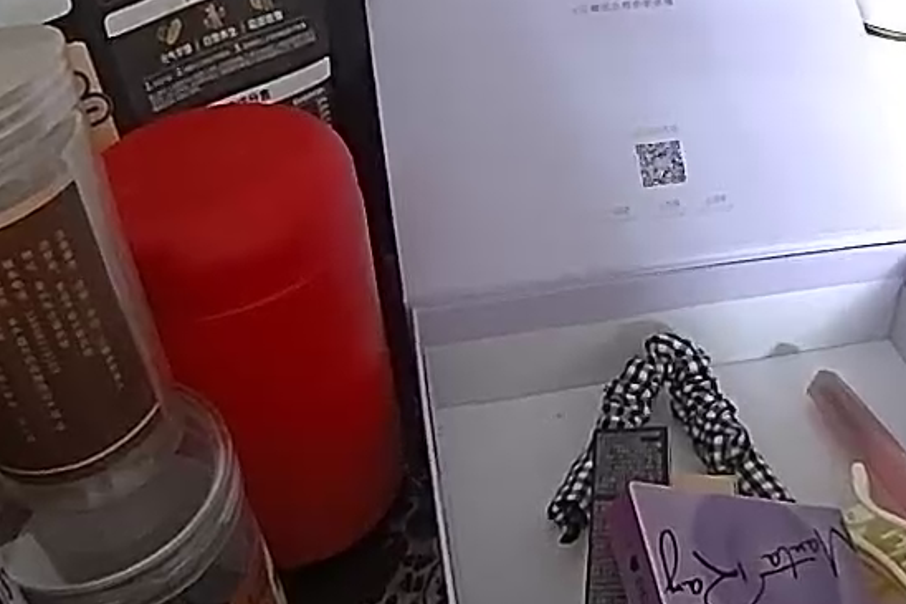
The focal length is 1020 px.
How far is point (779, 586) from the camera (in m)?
0.286
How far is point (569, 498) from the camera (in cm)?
37.1
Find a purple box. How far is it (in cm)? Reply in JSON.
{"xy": [716, 575], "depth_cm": 27.8}
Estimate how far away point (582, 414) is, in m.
0.425
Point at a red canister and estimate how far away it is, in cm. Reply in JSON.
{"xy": [238, 202], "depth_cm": 29.5}
